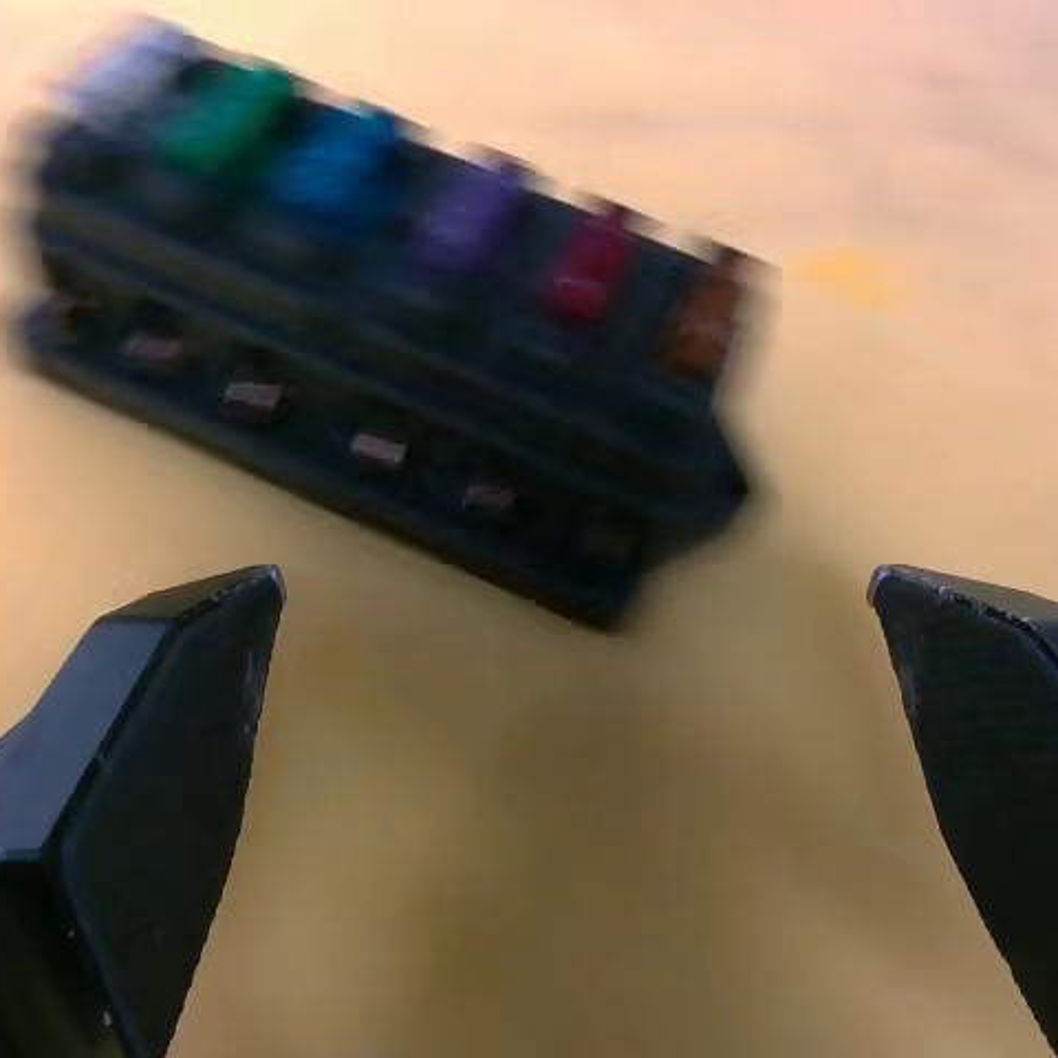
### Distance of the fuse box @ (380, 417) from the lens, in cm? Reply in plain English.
Looking through the camera, the fuse box @ (380, 417) is about 12 cm away.

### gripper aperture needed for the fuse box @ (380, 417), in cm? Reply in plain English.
The physical width of the fuse box @ (380, 417) comes out to 5 cm.

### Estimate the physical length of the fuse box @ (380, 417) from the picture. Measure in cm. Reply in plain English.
In the real world, the longest dimension of the fuse box @ (380, 417) is about 10 cm.

